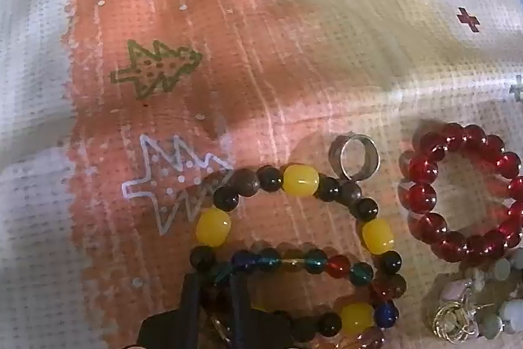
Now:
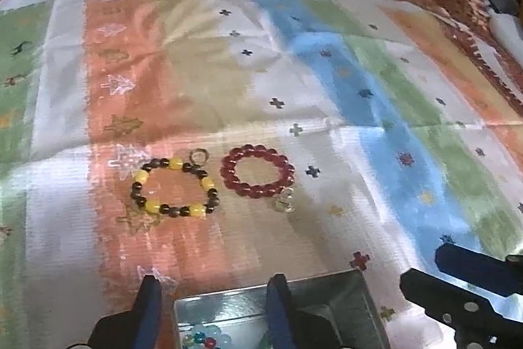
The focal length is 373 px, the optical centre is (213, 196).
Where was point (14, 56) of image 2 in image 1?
out of view
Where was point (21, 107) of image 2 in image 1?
out of view
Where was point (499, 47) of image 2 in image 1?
out of view
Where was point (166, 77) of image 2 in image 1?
out of view
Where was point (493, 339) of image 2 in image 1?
on the gripper
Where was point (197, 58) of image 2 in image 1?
out of view
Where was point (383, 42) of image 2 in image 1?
out of view
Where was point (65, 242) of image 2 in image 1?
out of view
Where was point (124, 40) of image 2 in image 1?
out of view
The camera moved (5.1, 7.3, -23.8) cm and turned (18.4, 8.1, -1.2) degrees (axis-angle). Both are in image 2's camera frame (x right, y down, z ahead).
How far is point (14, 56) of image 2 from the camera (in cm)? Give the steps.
In image 1: out of view, so can't triangulate
Estimated depth ≈ 45.5 cm
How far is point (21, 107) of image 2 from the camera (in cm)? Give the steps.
In image 1: out of view, so can't triangulate
Estimated depth ≈ 39.6 cm
